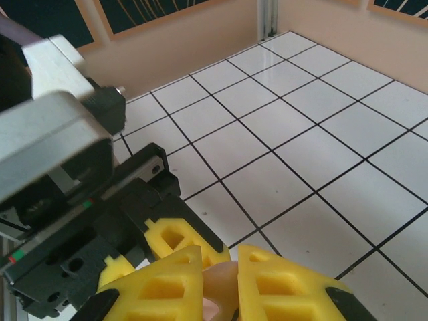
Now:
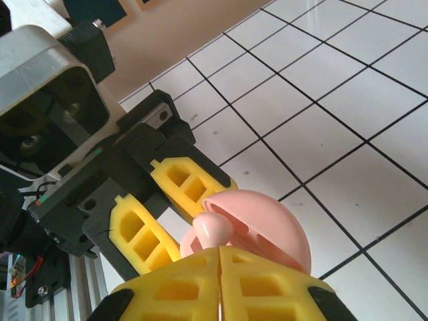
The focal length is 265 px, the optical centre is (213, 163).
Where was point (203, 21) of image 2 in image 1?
[170, 60]
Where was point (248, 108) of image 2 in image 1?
[209, 149]
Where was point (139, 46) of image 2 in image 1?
[102, 73]
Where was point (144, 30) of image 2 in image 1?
[110, 59]
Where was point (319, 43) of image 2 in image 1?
[276, 98]
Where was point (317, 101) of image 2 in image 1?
[274, 150]
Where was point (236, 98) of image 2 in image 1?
[197, 138]
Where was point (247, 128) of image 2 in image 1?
[206, 169]
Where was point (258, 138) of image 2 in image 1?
[217, 180]
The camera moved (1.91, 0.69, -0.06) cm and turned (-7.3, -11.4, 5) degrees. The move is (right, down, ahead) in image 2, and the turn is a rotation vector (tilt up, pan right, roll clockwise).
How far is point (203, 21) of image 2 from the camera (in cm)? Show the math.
Same point in image 1: (170, 60)
Lens distortion: small
Without the rotation = (170, 60) rotated by (7.3, 11.4, -5) degrees = (211, 23)
Shift in x = 211 − 203 = 8 px, too small to triangulate
Estimated depth ≈ 62.6 cm
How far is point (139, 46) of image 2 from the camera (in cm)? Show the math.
Same point in image 1: (102, 73)
Lens distortion: small
Without the rotation = (102, 73) rotated by (7.3, 11.4, -5) degrees = (148, 49)
Shift in x = 148 − 139 = 9 px, too small to triangulate
Estimated depth ≈ 60.1 cm
